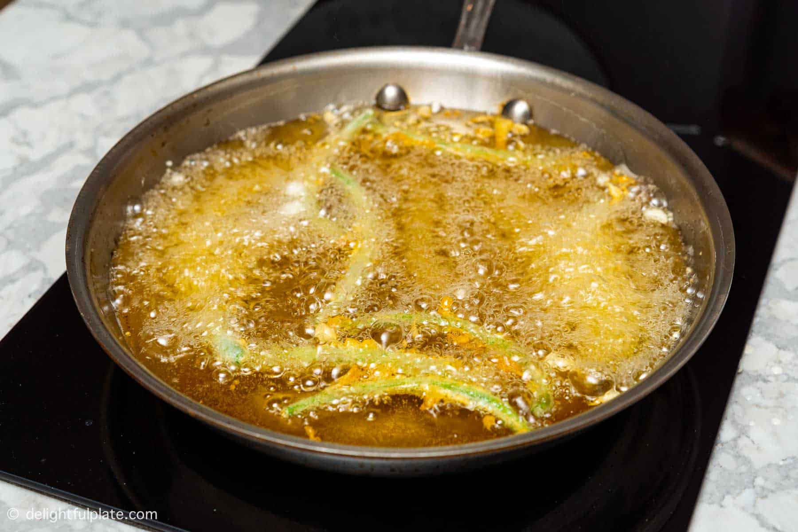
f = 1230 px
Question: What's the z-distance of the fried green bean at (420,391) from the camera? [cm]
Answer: 50.5 cm

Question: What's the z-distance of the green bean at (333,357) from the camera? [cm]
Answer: 51.8 cm

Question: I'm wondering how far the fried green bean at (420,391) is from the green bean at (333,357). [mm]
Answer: 41 mm

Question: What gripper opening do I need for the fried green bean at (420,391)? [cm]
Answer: 0.8 cm

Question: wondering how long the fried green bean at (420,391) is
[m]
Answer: 0.098 m

